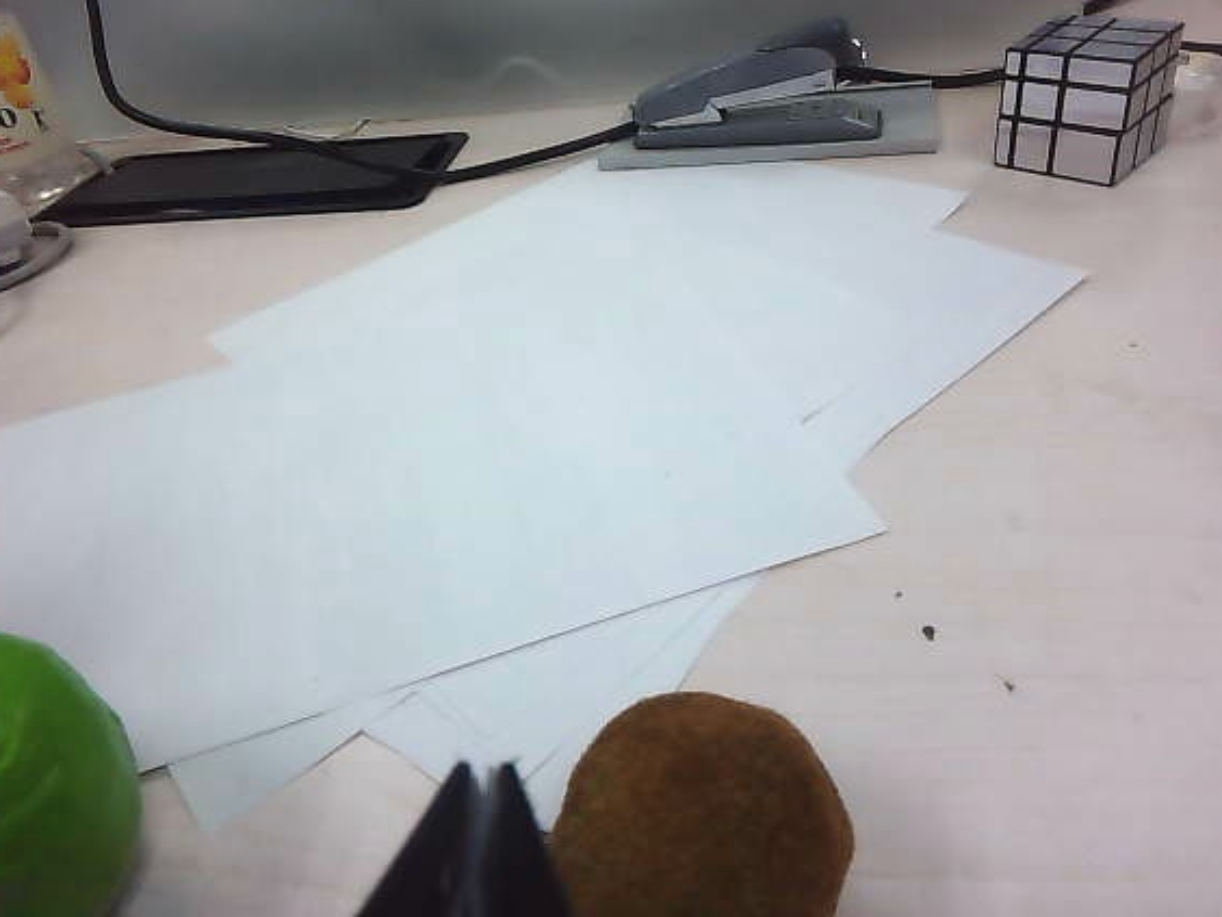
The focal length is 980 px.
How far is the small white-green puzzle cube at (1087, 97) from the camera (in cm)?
44.6
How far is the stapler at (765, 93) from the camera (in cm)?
52.7
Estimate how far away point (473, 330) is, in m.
0.433
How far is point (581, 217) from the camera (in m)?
0.512
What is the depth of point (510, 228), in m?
0.513
